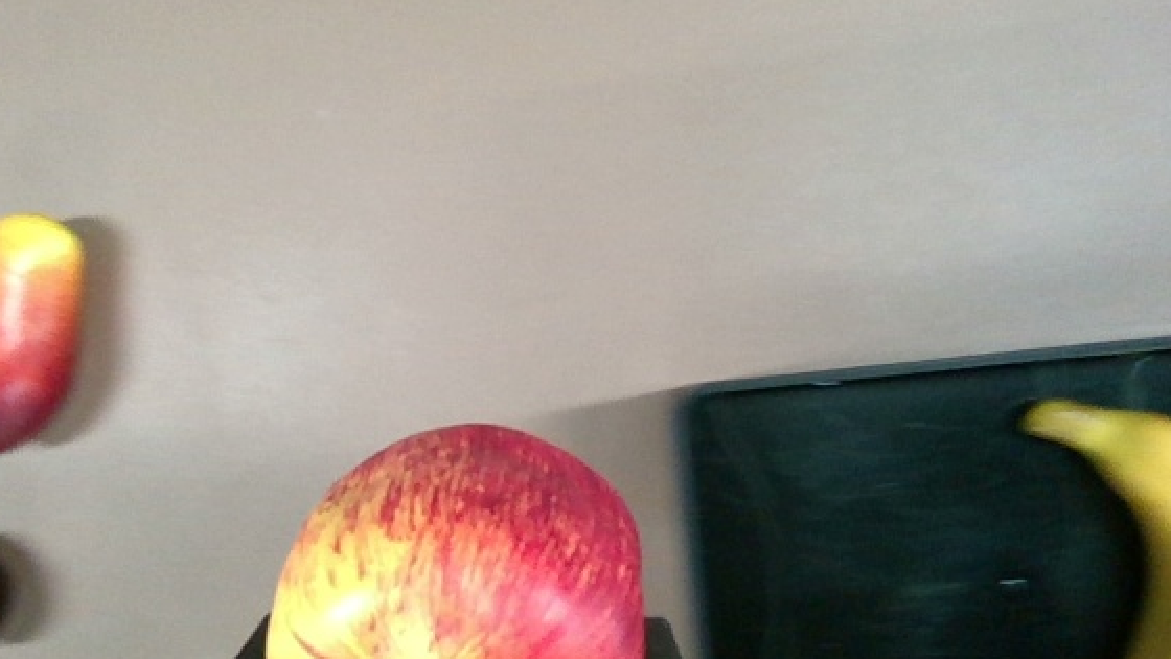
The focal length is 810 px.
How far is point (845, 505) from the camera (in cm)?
38.2
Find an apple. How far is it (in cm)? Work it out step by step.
Pixel: (454, 634)
Opposite edges: (266, 645), (643, 645)
Size in the image = 643 - 266 = 377 px
Real size ≈ 6.2 cm
Distance from the camera = focal length × real size / size in the image = 810 × 6.2 / 377 = 13.3 cm
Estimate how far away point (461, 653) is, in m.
0.122
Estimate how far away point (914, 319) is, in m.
0.375
